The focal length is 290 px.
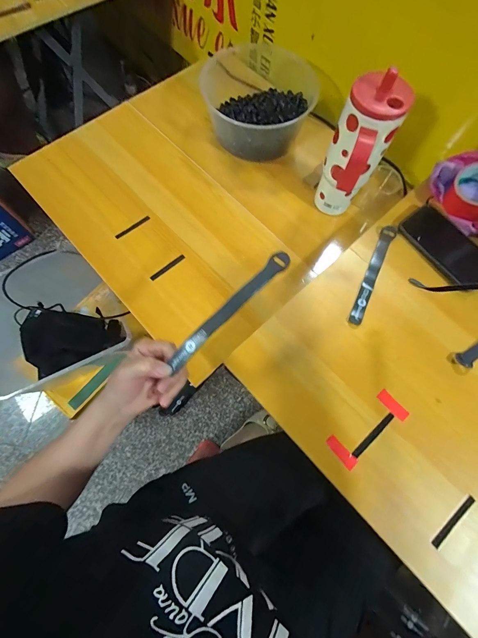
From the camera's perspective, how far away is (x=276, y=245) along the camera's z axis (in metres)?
0.577

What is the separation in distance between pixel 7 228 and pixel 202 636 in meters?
1.306

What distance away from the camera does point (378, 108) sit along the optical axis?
15.78 inches

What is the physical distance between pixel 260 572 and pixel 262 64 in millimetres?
1132

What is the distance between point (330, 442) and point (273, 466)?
118 mm

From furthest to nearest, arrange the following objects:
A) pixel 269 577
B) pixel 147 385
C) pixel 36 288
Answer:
pixel 36 288 > pixel 269 577 > pixel 147 385

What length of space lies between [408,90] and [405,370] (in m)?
0.388

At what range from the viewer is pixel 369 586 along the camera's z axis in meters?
0.399

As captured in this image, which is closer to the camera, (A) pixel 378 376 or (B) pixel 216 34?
(A) pixel 378 376

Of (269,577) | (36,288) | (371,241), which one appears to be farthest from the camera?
(36,288)

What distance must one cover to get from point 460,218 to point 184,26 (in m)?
1.070

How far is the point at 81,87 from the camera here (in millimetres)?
1071

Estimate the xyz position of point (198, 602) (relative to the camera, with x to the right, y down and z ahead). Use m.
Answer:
(-0.034, 0.236, 0.246)

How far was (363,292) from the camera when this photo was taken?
49.1cm

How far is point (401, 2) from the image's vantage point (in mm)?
569

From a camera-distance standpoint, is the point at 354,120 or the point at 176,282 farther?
the point at 176,282

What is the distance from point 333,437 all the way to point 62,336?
2.010 ft

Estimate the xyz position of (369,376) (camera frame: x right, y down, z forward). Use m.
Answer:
(0.199, 0.087, 0.448)

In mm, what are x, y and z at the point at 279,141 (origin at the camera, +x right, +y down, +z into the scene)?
(84, -367, 611)

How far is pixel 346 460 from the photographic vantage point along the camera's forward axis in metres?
0.411

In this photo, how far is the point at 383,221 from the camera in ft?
1.783

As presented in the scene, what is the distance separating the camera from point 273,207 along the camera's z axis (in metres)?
0.625

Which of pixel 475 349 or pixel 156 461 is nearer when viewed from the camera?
pixel 475 349
